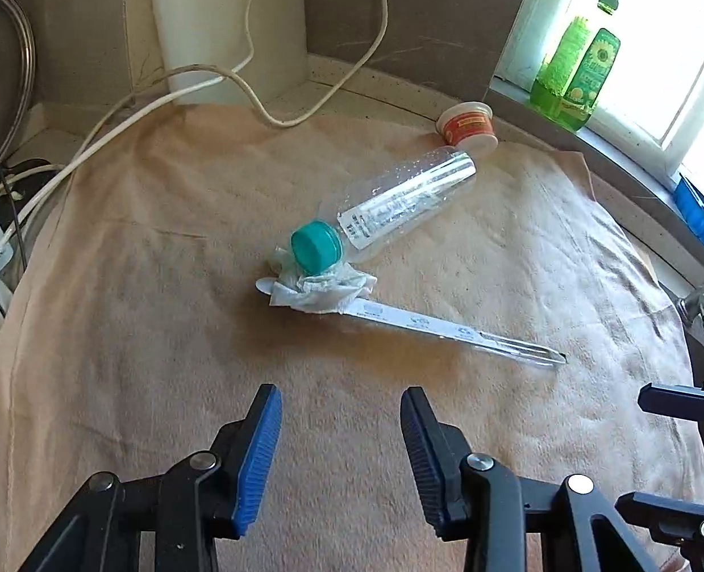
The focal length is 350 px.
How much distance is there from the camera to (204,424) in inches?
6.59

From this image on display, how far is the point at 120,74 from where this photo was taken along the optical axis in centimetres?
26.5

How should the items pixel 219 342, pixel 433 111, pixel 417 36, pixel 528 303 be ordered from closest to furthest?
pixel 219 342, pixel 528 303, pixel 417 36, pixel 433 111

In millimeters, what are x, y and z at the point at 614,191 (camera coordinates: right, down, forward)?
(422, -158, 433)

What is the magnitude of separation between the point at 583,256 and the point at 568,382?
167 mm

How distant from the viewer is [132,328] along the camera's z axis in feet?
0.624

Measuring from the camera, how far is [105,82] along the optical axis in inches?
10.81

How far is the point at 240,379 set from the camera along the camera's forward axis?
0.189 meters

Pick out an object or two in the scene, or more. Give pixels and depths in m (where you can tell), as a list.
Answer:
- clear plastic bottle [393, 203]
- crumpled white tissue [319, 291]: 0.194 m
- teal cap [315, 245]: 0.216 m
- beige towel [166, 317]: 0.201 m
- green soap bottle [578, 66]: 0.336 m
- long clear wrapped utensil [457, 334]

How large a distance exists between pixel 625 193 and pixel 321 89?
1.697 feet

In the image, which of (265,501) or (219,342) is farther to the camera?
(219,342)

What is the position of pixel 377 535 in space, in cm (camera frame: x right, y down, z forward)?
(1.5, 13.0, 14.9)

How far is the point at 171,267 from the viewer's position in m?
0.225

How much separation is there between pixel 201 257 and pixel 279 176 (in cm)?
11.4

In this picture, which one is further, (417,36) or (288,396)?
(417,36)

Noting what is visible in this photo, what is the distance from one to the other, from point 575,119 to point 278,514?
592 mm

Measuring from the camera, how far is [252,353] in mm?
200

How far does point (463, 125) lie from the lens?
1.158ft
